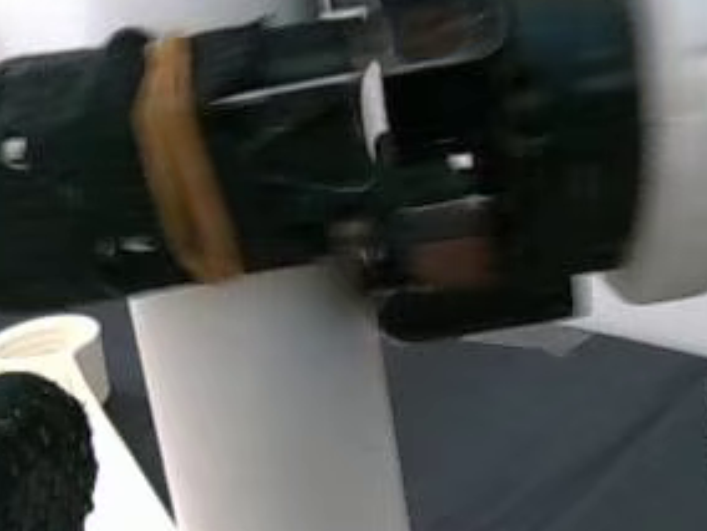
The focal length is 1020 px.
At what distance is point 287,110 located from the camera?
9.7 centimetres

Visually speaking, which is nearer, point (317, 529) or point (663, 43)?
point (663, 43)

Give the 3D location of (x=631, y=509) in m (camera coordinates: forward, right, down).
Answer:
(0.363, 0.101, 0.089)

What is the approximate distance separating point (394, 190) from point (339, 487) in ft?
0.160

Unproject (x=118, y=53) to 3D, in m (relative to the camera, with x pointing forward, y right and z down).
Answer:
(0.099, -0.023, -0.021)

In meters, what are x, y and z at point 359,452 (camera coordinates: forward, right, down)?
(0.134, 0.001, 0.025)

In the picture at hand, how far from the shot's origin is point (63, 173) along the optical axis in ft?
0.320

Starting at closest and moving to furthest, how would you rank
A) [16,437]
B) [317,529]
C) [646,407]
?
[16,437], [317,529], [646,407]

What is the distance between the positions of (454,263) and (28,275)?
4.5cm

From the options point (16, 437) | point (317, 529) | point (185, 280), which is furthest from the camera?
point (317, 529)

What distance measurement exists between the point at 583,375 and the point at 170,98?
0.404m

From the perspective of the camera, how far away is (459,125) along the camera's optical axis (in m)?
0.104

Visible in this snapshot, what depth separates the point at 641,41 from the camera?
0.102 meters

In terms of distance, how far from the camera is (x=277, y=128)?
9.7 centimetres

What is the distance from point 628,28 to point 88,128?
0.179 feet

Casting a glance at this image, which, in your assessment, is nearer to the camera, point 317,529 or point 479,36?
point 479,36

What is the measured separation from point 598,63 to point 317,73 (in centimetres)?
2.8

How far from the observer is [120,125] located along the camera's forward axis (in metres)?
0.096

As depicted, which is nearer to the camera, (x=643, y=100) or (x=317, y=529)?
(x=643, y=100)

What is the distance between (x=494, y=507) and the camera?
14.66 inches

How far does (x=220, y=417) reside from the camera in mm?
127

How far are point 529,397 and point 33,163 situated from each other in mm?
384

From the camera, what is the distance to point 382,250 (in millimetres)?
107
